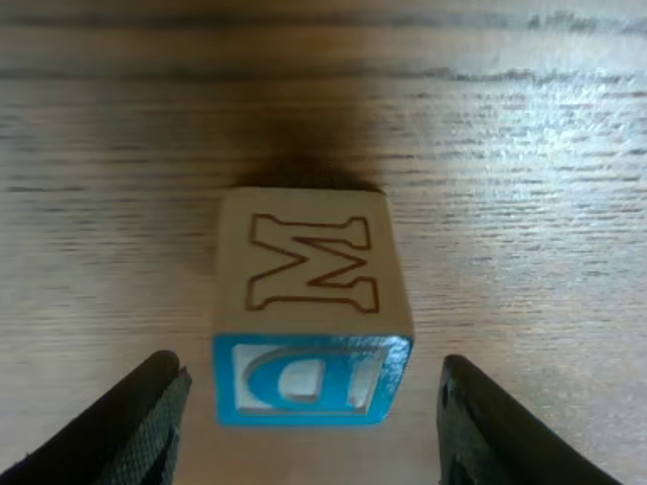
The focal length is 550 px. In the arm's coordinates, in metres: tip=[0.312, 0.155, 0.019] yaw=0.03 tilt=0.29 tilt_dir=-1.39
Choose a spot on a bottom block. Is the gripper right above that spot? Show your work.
Bottom block: pixel (299, 381)
Where the gripper would land: (305, 380)
Offset right in the picture ≈ -0.001 m
Offset up in the picture ≈ 0.008 m
Picture right, in the arm's axes = (cos(yaw), sin(yaw)) = (cos(0.03), sin(0.03)) = (1.000, 0.030)
Picture up, in the arm's axes = (-sin(yaw), cos(yaw)) = (-0.030, 1.000)
Move = offset right × picture right + offset up × picture up = -0.001 × (1.000, 0.030) + 0.008 × (-0.030, 1.000) = (-0.001, 0.008) m
Target = tip + move = (0.312, 0.155) + (-0.001, 0.008) = (0.311, 0.163) m
Length of the move = √((-0.001)² + 0.008²) = 0.008 m
Lined up (within 0.02 m)? 0.008 < 0.02, so yes
